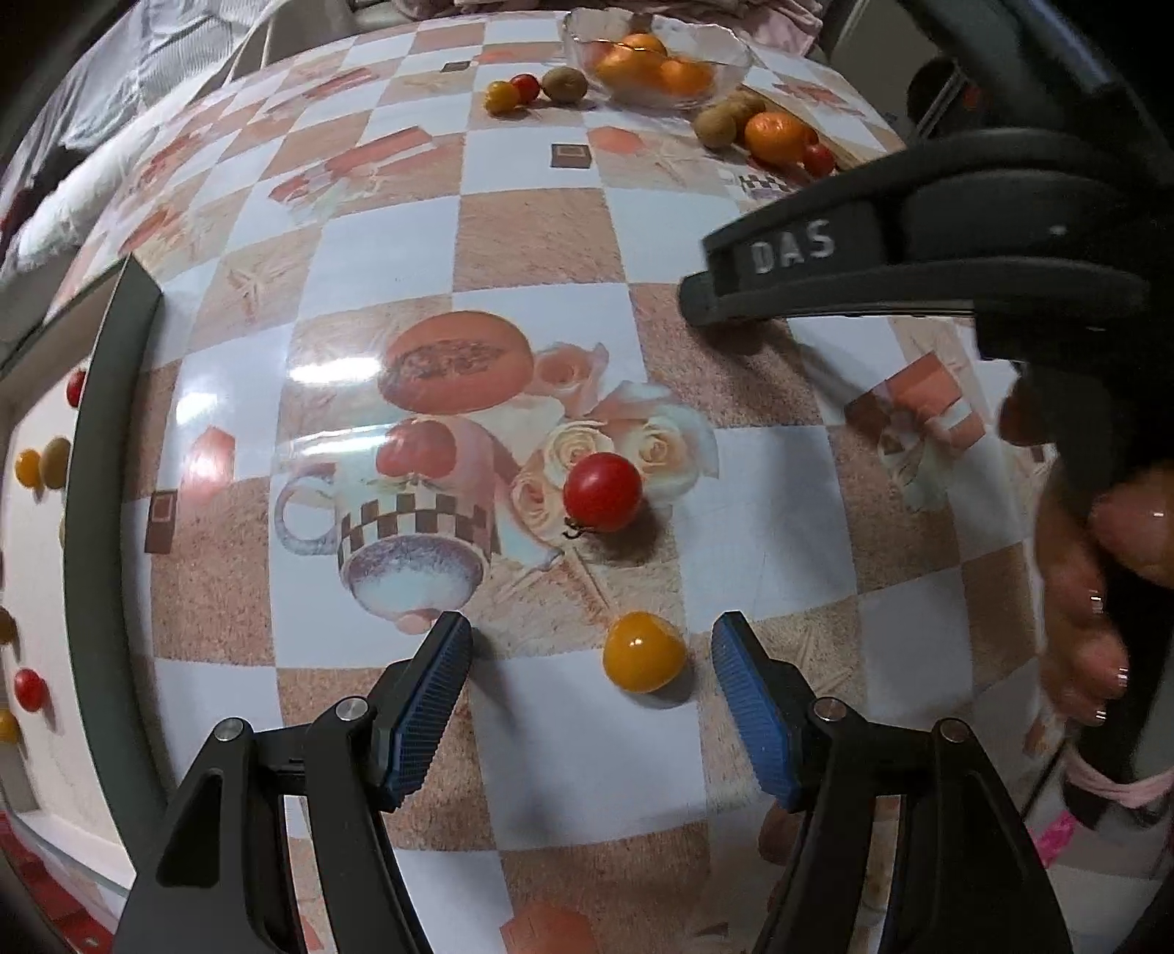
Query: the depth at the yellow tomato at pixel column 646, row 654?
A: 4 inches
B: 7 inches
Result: A
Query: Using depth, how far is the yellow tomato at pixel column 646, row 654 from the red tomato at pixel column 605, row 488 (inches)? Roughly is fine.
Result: 2 inches
